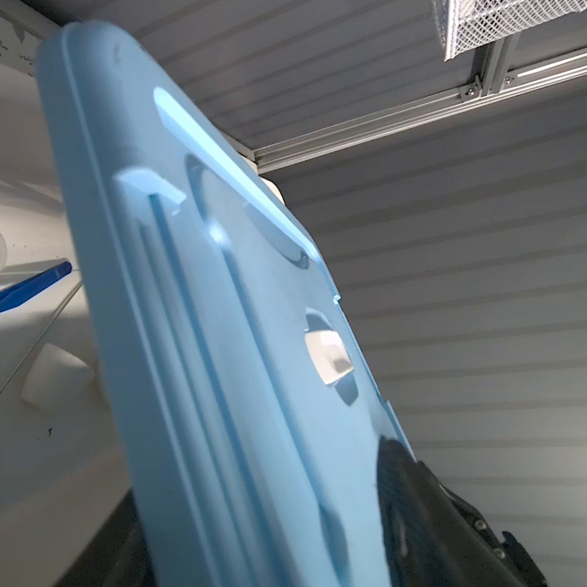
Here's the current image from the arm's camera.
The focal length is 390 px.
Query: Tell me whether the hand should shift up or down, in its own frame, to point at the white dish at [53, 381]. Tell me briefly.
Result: Shift down.
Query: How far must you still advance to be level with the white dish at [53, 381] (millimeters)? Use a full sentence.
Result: The gripper's remaining advance to be level with the white dish at [53, 381] is 162 mm.
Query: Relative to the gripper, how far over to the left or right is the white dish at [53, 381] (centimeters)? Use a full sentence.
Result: The left/right gap between the gripper fingers and the white dish at [53, 381] measures 17.1 cm left.
